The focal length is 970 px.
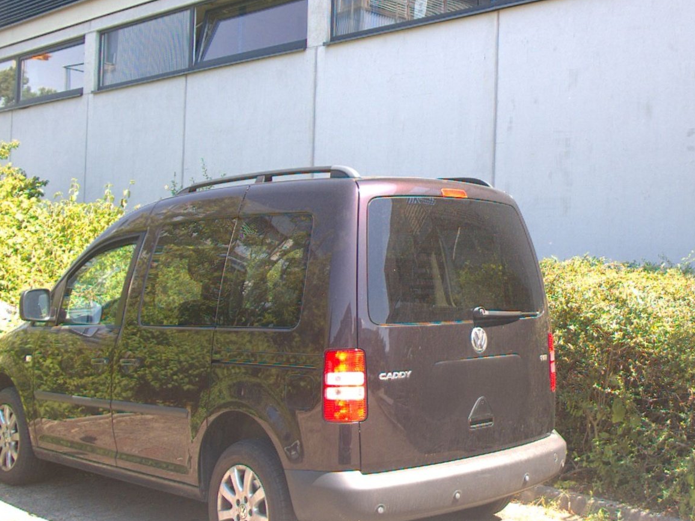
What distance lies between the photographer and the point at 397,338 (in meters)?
4.31

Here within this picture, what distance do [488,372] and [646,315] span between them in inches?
58.6

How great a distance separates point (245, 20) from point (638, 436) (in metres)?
9.82

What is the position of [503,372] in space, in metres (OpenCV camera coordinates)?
(0.76, 0.52, 4.69)

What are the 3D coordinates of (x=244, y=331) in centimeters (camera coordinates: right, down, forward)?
(-48, 31, 460)

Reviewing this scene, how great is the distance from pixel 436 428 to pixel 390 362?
41 cm

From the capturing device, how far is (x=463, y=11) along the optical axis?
10.2m

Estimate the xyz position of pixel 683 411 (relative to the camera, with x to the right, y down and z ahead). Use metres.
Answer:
(2.00, 0.86, 5.65)

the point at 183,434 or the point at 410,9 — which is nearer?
the point at 183,434

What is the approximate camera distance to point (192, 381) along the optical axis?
489 cm

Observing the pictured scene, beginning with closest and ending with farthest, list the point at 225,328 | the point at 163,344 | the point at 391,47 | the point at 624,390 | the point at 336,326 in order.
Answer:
the point at 336,326 < the point at 225,328 < the point at 163,344 < the point at 624,390 < the point at 391,47

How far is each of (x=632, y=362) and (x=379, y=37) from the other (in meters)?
6.27

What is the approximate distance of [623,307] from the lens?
229 inches

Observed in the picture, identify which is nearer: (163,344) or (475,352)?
(475,352)

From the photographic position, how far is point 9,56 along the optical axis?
60.9 feet

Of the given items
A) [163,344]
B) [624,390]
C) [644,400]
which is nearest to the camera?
[163,344]

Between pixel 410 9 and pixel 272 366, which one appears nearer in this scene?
pixel 272 366

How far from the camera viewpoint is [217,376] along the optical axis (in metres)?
4.80

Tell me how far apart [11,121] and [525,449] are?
1576 cm

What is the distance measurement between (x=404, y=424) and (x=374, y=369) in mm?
266

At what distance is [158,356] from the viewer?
5065 mm

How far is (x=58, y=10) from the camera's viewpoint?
1700cm

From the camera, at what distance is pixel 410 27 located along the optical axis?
1086 centimetres
